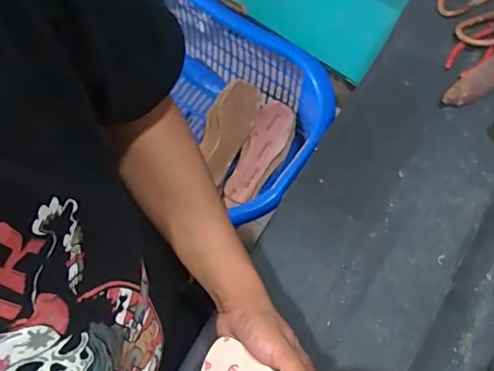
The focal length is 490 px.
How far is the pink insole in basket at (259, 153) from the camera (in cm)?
106.2
